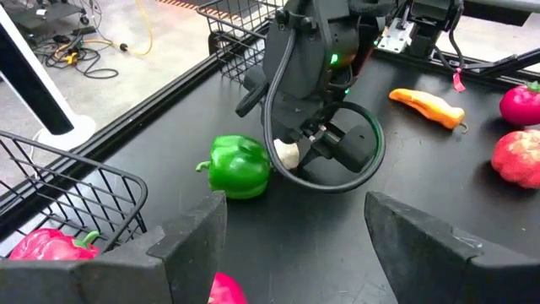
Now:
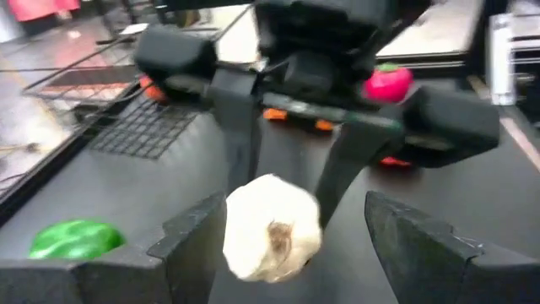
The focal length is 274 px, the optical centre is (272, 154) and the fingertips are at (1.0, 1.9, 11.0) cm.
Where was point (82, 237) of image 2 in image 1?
[241, 149]
